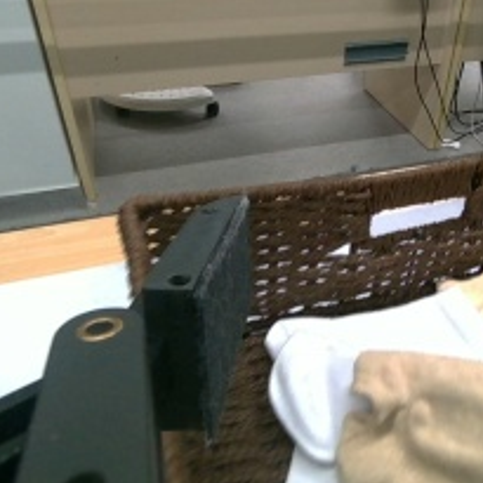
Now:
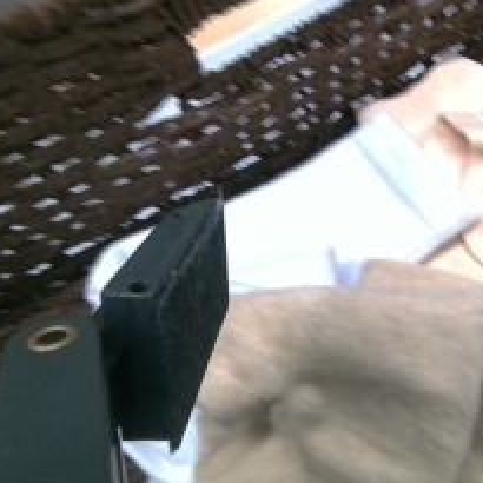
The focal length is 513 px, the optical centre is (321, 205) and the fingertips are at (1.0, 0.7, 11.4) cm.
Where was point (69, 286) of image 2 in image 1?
[247, 338]
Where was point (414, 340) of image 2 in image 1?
out of view
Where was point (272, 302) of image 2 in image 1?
[409, 356]
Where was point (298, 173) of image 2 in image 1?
[395, 309]
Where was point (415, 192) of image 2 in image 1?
[471, 335]
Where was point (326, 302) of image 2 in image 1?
[439, 360]
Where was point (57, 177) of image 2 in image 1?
[275, 269]
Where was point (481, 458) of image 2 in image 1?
out of view
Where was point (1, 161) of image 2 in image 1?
[258, 252]
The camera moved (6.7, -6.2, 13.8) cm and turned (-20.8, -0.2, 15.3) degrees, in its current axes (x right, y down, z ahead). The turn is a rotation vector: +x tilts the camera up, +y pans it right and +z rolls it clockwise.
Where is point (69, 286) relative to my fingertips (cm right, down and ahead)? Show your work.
In image 1: (247, 338)
Lens distortion: small
Corrected for the turn = (247, 338) rotated by (20.8, 0.2, -15.3) degrees = (263, 165)
Parallax in x = 263 − 69 = 194 px
Pixels from centre = 263 − 321 = -58 px
Depth = (focal length × move right − pixels from centre × move ahead) / parallax = (513 × 6.7 − (-58) × 13.8) / 194 = (3437.1 − (-800.4)) / 194 = 4237.5 / 194 = 21.8 cm
Right of the camera = (x − centre x) × depth / focal length = (69 − 321) × 21.8 / 513 = -10.7 cm
Down from the camera = (y − centre y) × depth / focal length = (286 − 205) × 21.8 / 513 = 3.4 cm
From the fingertips = (right, down, depth) − fingertips = (-10.7, 3.4, 21.8) − (1.0, 0.7, 11.4) = (-11.7, 2.7, 10.4) cm
Between the fingers? no
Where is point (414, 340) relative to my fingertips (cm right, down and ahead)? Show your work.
In image 1: out of view, so can't triangulate
Depth ≈ 11.9 cm
Right of the camera = (x − centre x) × depth / focal length = (414 − 321) × 11.9 / 513 = 2.2 cm
Down from the camera = (y − centre y) × depth / focal length = (340 − 205) × 11.9 / 513 = 3.1 cm
From the fingertips = (right, down, depth) − fingertips = (2.2, 3.1, 11.9) − (1.0, 0.7, 11.4) = (1.2, 2.4, 0.5) cm
Between the fingers? no
